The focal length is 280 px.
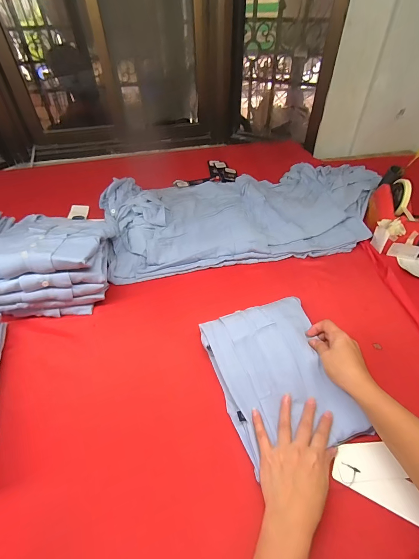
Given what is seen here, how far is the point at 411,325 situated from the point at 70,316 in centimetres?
66.6

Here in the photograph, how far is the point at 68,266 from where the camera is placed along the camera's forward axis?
1.595ft

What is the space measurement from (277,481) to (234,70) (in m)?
1.371

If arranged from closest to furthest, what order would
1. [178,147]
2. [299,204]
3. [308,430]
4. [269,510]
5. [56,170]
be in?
[269,510] → [308,430] → [299,204] → [56,170] → [178,147]

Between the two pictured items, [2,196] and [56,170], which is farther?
[56,170]

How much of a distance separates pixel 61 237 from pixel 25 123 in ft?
3.169

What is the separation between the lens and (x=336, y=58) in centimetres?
94.5

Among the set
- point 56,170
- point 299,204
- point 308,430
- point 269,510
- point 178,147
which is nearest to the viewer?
point 269,510

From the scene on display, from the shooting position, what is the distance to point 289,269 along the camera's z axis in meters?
0.657

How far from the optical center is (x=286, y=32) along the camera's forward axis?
118.8 centimetres

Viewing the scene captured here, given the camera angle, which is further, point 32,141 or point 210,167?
point 32,141

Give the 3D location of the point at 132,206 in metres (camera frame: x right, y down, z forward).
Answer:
(-0.187, -0.177, 0.694)

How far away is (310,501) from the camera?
336 mm

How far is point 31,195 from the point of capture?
0.915 meters

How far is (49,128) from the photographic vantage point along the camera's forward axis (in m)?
1.300

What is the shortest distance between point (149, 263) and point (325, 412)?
1.453 ft

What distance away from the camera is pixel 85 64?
1282mm

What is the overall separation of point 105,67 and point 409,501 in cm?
148.1

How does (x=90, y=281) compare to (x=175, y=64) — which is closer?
(x=90, y=281)

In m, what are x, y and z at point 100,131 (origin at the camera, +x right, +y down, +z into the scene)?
(-0.503, -0.683, 1.315)

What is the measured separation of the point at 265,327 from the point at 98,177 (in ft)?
2.840

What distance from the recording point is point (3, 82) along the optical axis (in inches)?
42.26

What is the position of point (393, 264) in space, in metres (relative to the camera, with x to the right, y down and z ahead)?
(0.417, -0.034, 0.645)
